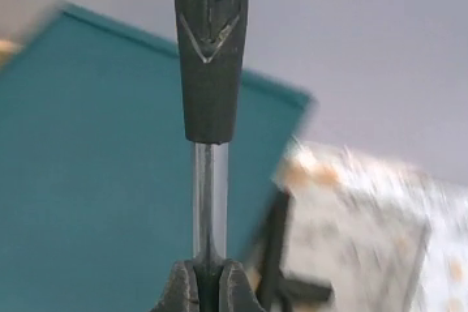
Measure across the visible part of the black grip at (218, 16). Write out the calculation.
True size: about 1.3 cm
Edges: (176, 16), (245, 16)
Size in the image = 245 - 176 = 69 px
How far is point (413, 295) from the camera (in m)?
0.494
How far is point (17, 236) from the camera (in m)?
0.313
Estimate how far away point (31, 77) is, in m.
0.385
